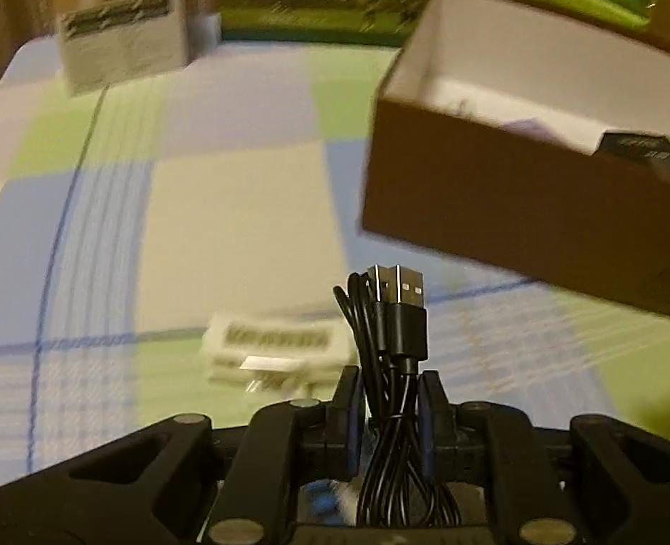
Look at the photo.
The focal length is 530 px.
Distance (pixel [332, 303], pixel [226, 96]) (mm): 258
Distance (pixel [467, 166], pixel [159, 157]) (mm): 262
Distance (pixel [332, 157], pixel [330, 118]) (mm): 56
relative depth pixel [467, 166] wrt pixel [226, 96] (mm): -179
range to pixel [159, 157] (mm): 430
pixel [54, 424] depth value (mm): 282
